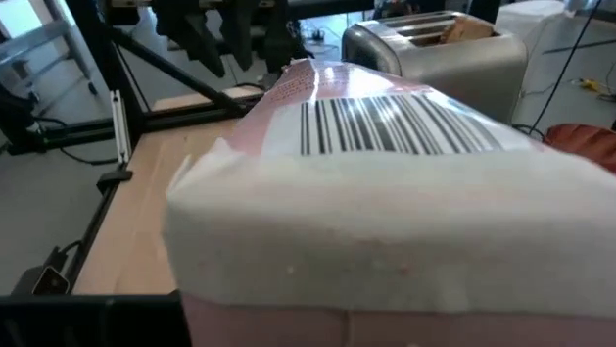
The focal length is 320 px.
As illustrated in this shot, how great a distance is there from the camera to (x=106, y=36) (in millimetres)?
588

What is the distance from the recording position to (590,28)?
351.1 cm

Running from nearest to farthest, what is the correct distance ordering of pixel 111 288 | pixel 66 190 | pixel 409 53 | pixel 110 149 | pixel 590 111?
pixel 111 288, pixel 409 53, pixel 66 190, pixel 110 149, pixel 590 111

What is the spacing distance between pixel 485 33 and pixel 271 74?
1.583 ft

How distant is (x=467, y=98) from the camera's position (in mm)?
498

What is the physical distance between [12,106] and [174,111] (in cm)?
31.6

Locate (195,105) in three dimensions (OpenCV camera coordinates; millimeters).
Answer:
(-273, -165, 765)

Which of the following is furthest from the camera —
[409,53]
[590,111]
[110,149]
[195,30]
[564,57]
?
[564,57]

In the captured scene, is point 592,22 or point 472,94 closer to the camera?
point 472,94

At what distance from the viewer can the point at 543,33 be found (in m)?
2.15

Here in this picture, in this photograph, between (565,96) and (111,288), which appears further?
(565,96)

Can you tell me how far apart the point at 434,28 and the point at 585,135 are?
10.88 inches

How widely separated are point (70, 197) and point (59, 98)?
3222mm

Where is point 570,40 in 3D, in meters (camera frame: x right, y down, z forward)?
(2.700, -1.364, 3.254)

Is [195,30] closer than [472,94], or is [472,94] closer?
[195,30]

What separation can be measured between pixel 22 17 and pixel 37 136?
286.9 centimetres

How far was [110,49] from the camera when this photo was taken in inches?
23.72

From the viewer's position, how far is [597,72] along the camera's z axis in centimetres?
267.1

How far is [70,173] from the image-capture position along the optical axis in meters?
0.65

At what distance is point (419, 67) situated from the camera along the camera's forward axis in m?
0.46

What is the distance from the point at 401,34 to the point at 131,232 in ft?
1.76

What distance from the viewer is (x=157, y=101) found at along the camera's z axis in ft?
2.68

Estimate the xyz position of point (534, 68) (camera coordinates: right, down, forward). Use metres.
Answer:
(1.799, -0.836, 2.511)
